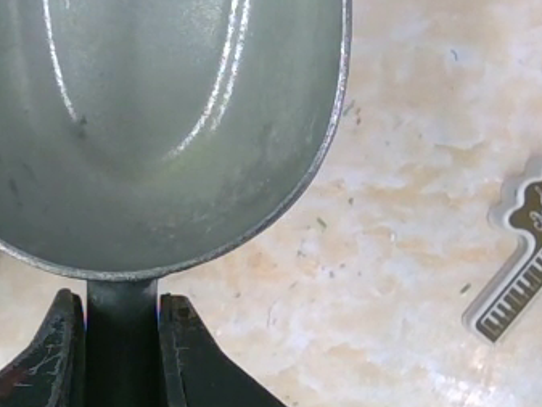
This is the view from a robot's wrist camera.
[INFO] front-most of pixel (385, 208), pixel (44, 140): pixel (44, 140)
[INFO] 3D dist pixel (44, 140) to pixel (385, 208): 28.5 centimeters
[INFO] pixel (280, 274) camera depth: 40.8 centimeters
